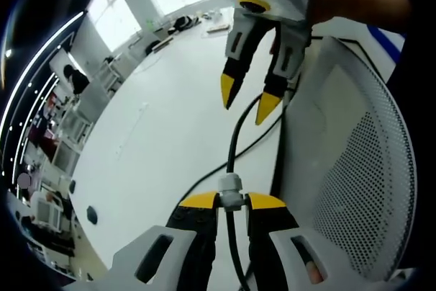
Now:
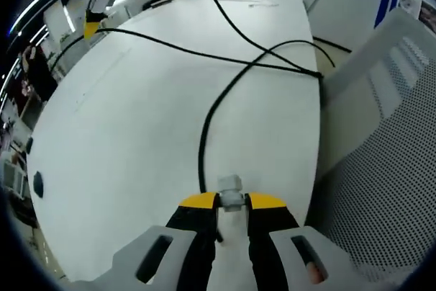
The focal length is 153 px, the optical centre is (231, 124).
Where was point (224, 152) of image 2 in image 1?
[217, 176]
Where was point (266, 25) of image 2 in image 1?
hidden
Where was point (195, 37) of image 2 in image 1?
[194, 89]
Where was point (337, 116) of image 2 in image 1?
[291, 141]
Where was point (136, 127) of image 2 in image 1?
[168, 166]
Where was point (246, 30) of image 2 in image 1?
hidden
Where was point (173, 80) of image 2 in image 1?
[185, 132]
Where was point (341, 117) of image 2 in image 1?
[292, 142]
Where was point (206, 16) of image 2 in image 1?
[200, 63]
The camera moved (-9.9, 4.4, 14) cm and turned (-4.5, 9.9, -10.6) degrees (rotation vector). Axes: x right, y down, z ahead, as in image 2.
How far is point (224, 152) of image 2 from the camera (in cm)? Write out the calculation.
Match in image 1: (217, 176)
Lens distortion: small
With the camera's turn undone = (217, 176) rotated by (4.5, -9.9, 10.6) degrees = (182, 159)
Disparity in x = 182 - 224 = -42 px
Pixels from centre = 182 - 231 = -49 px
Depth = (focal length * move right - pixels from centre * move ahead) / disparity = (153 * (-9.9) - (-49) * 14) / (-42) = (-1514.7 - (-686)) / (-42) = -828.7 / (-42) = 19.7 cm
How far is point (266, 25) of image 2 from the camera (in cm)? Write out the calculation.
Match in image 1: hidden, so can't triangulate
Depth ≈ 40.8 cm
